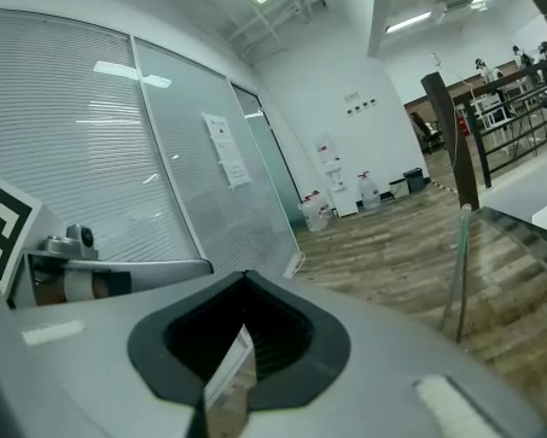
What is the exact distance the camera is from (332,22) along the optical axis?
1913 millimetres

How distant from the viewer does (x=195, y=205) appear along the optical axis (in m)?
1.059

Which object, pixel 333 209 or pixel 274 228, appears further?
pixel 333 209

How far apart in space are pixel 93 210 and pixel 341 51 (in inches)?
141.26

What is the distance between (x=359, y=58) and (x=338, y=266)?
9.796 ft

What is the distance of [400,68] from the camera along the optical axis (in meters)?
3.348

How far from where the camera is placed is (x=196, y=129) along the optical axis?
1.172m

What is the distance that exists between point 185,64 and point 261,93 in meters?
1.803

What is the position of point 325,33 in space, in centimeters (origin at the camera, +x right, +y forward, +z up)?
(100.1, 204.3, 295.8)

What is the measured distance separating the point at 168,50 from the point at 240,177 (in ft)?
4.402

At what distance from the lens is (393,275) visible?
1297 millimetres

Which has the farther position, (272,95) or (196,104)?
(272,95)

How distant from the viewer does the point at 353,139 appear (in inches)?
102.58

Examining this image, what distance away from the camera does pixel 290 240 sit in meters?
2.161

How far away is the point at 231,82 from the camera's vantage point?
1.880 meters

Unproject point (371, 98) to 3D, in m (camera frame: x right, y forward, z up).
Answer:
(1.573, 2.290, 1.754)

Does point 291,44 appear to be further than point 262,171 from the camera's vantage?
Yes

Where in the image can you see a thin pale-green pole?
[459, 269]
